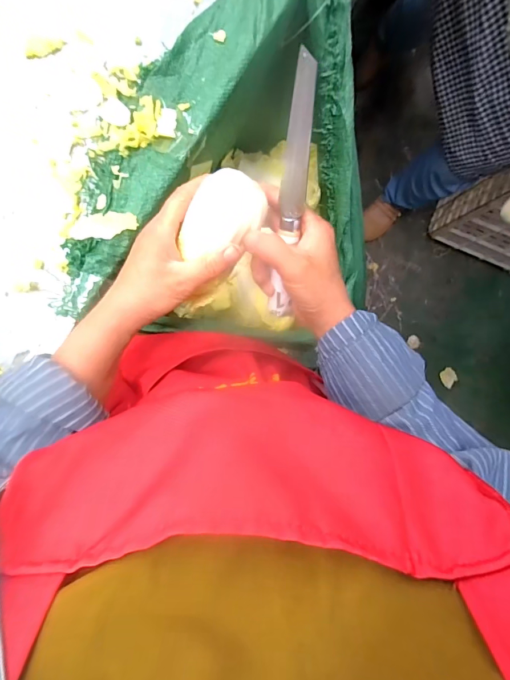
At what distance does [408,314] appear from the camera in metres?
1.261

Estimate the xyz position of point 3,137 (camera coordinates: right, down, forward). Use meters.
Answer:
(-0.278, -0.223, 0.428)

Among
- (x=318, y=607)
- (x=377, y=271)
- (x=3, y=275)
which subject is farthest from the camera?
(x=377, y=271)

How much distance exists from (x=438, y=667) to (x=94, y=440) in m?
0.196

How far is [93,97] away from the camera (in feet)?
1.417

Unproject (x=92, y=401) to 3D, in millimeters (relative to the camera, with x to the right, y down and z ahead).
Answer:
(-126, 48, 300)

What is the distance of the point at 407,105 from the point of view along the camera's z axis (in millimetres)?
1184

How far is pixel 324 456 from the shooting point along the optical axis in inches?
8.05

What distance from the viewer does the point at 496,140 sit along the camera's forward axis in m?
0.678

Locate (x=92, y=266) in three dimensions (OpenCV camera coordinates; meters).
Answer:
(-0.173, -0.078, 0.411)

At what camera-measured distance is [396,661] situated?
0.500 ft

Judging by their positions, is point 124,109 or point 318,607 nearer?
point 318,607

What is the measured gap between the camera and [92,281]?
0.413 m

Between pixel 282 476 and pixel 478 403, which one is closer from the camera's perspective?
pixel 282 476

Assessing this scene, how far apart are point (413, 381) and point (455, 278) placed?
105.6cm

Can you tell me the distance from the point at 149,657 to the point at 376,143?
137.6 centimetres

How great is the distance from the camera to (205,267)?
0.317m

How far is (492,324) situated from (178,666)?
1.386m

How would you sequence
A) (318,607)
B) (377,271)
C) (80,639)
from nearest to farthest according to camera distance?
1. (80,639)
2. (318,607)
3. (377,271)

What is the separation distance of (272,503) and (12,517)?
0.123 meters

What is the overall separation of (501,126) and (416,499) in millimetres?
720

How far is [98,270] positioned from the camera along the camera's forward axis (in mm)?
412

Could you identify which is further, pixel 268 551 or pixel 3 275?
pixel 3 275
